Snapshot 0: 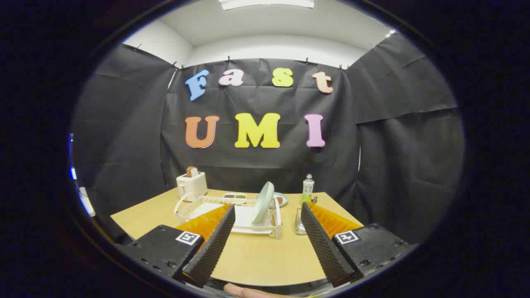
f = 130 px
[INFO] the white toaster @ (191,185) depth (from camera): 610 millimetres
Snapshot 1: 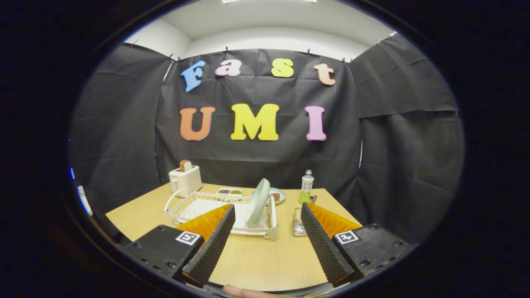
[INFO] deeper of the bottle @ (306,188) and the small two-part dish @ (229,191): the small two-part dish
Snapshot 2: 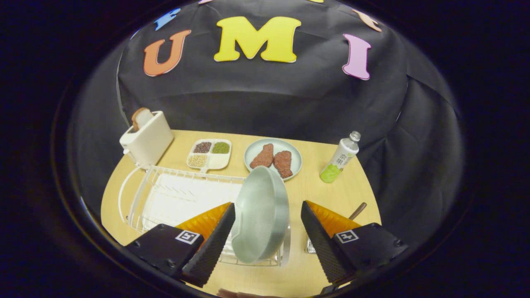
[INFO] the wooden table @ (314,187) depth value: 403 millimetres
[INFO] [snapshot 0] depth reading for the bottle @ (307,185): 649 millimetres
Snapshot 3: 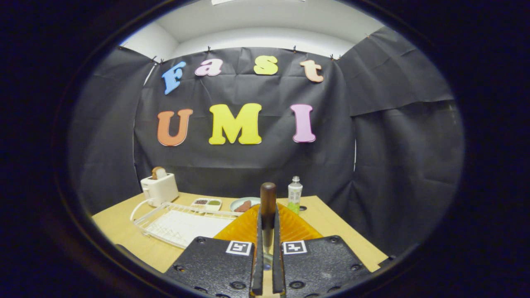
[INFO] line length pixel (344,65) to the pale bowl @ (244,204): 1444 millimetres
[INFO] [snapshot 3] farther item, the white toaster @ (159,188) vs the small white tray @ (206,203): the small white tray
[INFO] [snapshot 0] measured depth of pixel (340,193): 973 millimetres
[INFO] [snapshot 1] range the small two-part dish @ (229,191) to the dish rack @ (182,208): 329 millimetres
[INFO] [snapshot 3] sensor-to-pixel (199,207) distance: 530 millimetres
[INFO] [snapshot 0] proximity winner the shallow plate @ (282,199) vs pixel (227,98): the shallow plate @ (282,199)
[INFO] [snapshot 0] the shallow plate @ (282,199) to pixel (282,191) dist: 267 millimetres
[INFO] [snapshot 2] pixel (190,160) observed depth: 414 millimetres
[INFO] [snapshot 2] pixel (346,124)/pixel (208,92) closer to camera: pixel (208,92)
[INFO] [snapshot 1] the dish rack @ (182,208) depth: 451 millimetres
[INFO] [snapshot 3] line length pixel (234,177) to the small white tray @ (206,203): 276 millimetres
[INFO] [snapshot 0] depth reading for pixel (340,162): 982 millimetres
